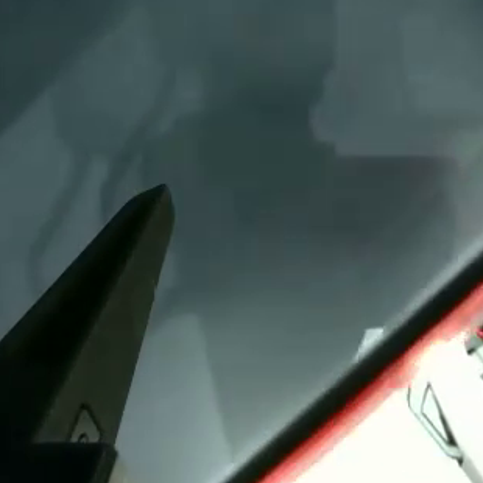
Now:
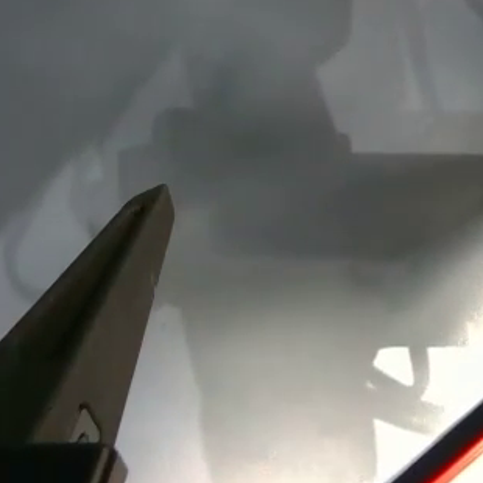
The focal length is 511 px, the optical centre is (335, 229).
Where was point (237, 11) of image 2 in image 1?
out of view
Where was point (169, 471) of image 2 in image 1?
[185, 340]
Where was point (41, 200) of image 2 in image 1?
[85, 88]
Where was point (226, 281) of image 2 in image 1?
[246, 164]
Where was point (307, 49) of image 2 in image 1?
out of view
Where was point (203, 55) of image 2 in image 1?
out of view
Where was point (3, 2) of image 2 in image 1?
out of view
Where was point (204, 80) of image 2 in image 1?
out of view
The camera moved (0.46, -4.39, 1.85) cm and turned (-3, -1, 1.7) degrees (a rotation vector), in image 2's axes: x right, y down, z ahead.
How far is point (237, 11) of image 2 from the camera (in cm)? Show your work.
Same point in image 1: out of view, so can't triangulate
Depth: about 13.7 cm
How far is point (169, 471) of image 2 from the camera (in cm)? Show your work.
Same point in image 1: (185, 340)
Lens distortion: small
Without the rotation = (185, 340) rotated by (3, 1, -1.7) degrees = (199, 316)
Shift in y = 316 - 471 = -155 px
Pixels from centre = 316 - 229 = 87 px
Depth = (focal length * move down - pixels from centre * move ahead) / shift = (511 * (-4.39) - 87 * 1.85) / (-155) = (-2243.29 - 160.95) / (-155) = -2404.24 / (-155) = 15.5 cm
